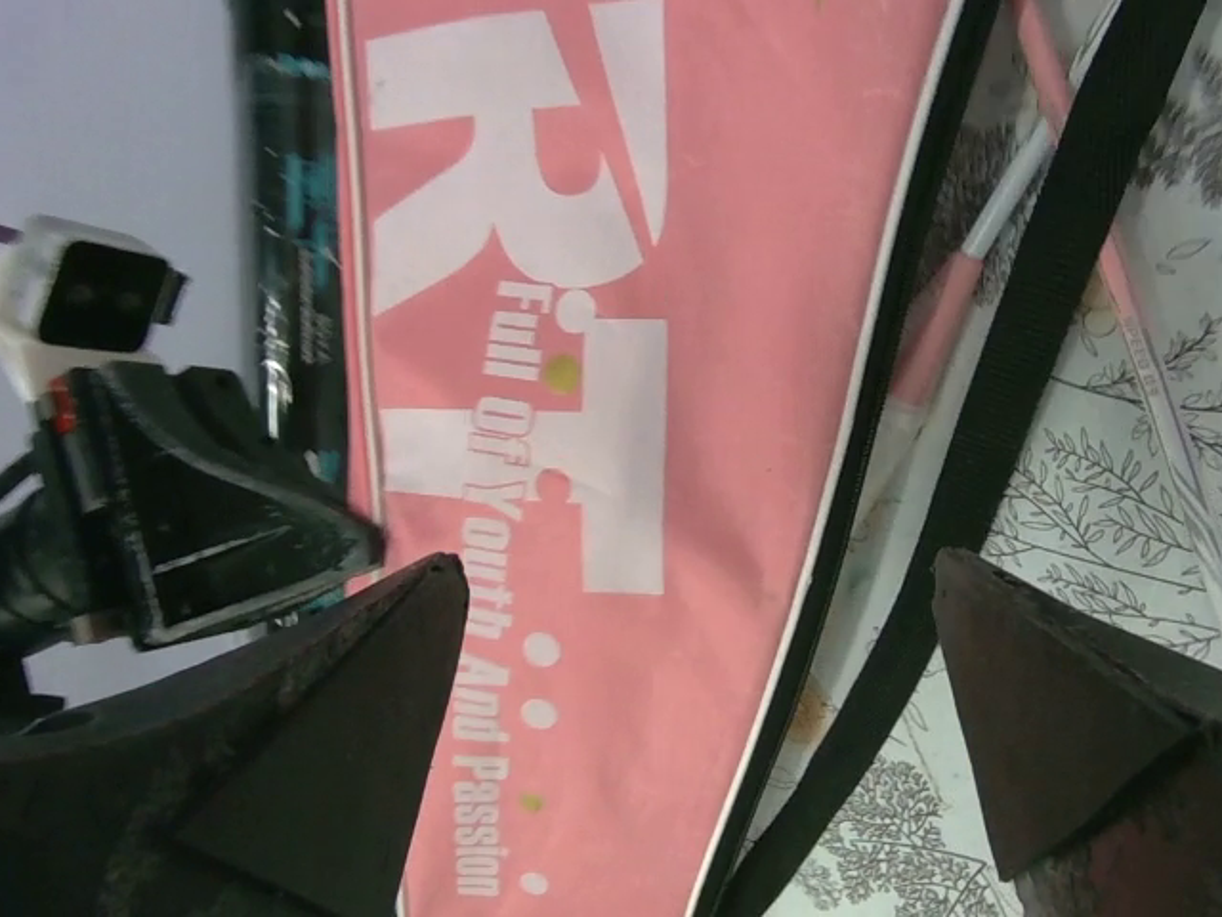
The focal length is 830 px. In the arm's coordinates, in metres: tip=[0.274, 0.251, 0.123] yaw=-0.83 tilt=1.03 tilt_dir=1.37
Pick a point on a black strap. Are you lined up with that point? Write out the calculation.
Black strap: pixel (1108, 125)
Going straight down, the gripper lands at: (1001, 498)
Error right in the picture ≈ 0.028 m
Error up in the picture ≈ 0.095 m
Picture right, in the arm's axes = (cos(yaw), sin(yaw)) = (cos(-0.83), sin(-0.83)) = (0.675, -0.738)
Picture up, in the arm's axes = (-sin(yaw), cos(yaw)) = (0.738, 0.675)
Move = error right × picture right + error up × picture up = 0.028 × (0.675, -0.738) + 0.095 × (0.738, 0.675) = (0.089, 0.043) m
New position = tip + move = (0.274, 0.251) + (0.089, 0.043) = (0.363, 0.294) m
Distance to move = √(0.089² + 0.043²) = 0.099 m
Lined up (within 0.02 m)? 0.099 ≥ 0.02, so no
